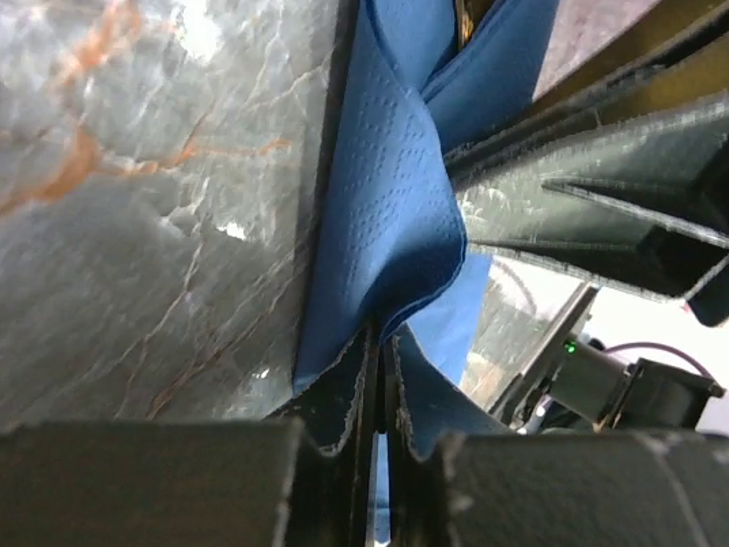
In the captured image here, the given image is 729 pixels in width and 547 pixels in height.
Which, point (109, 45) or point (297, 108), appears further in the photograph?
point (297, 108)

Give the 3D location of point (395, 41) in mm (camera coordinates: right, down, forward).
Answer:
(6, -44, 99)

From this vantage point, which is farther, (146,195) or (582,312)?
(582,312)

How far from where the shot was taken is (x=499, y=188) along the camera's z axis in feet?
0.390

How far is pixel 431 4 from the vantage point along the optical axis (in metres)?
0.105

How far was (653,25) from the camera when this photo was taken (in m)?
0.115

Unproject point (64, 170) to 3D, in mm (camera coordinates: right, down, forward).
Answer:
(-37, -13, 67)

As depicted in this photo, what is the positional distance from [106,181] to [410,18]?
64 millimetres

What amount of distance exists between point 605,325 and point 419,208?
55.4cm

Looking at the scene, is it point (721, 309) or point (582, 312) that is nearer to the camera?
point (721, 309)

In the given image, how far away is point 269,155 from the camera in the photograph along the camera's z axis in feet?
0.309

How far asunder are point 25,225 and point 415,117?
2.54 inches

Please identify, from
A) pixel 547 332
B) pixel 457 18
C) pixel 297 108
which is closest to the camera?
pixel 297 108

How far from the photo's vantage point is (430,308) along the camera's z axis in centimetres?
15.6

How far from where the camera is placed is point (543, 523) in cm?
3.1

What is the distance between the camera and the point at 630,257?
142 mm

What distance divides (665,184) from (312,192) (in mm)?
85

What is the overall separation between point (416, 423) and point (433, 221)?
52mm

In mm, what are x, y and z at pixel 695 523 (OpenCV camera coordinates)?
(20, 15, 31)

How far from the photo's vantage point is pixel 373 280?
0.120 m

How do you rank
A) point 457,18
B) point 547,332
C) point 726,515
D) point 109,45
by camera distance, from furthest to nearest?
1. point 547,332
2. point 457,18
3. point 109,45
4. point 726,515

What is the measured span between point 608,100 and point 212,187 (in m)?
0.084

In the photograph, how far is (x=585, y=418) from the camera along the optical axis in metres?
0.491
